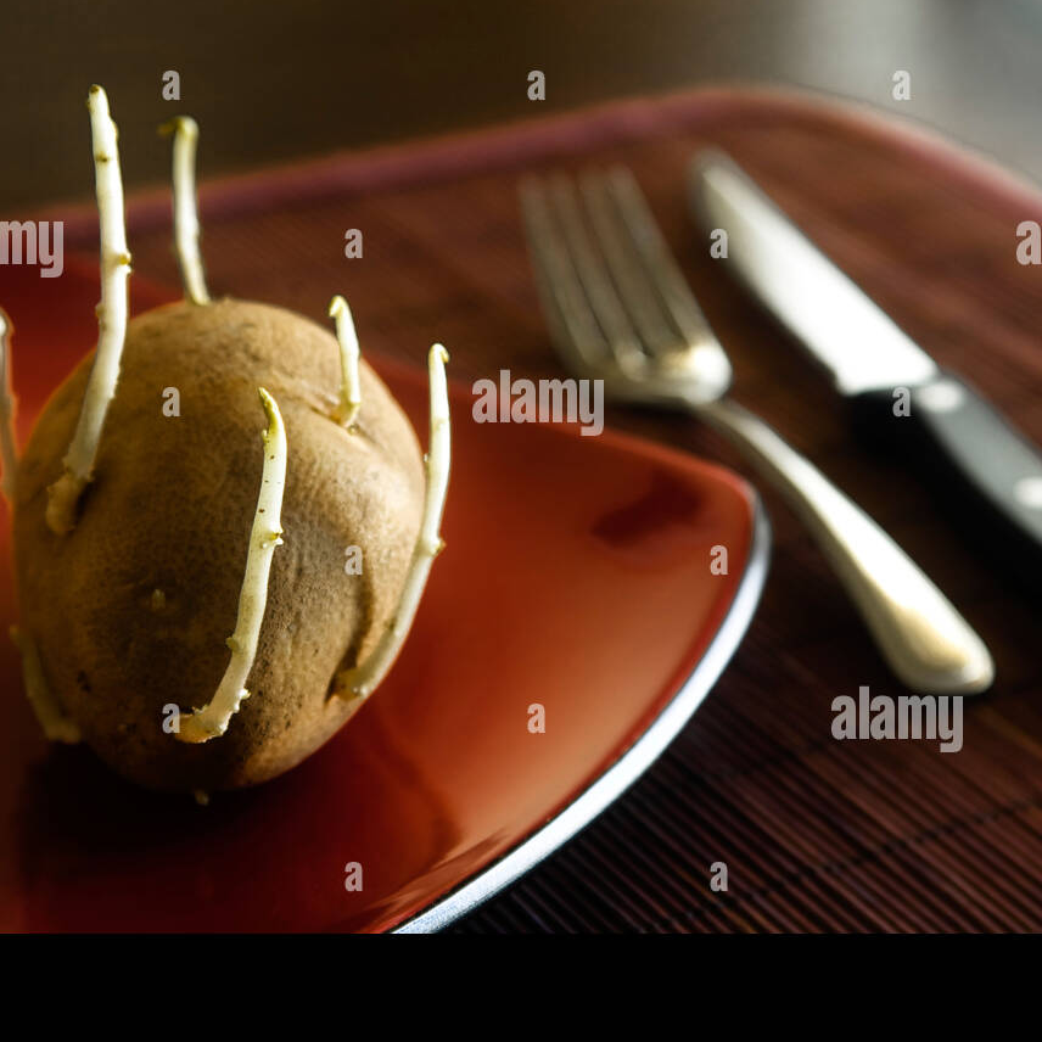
Let's figure out how wide the sprouting potato @ [212, 524] is. In centimeters, please.
Answer:
Approximately 7.8 centimeters.
Tell me the distance from the camera to the sprouting potato @ [212, 524]. In centimeters, please.
Answer:
Approximately 45.9 centimeters.
Tell me which of the fork handle @ [866, 564] and the potato sprout @ [106, 315] sits nearer to the lens.
Answer:
The potato sprout.
From the image, estimate how long the sprouting potato @ [212, 524] really is. In centimeters, please.
Answer:
Approximately 12.3 centimeters.
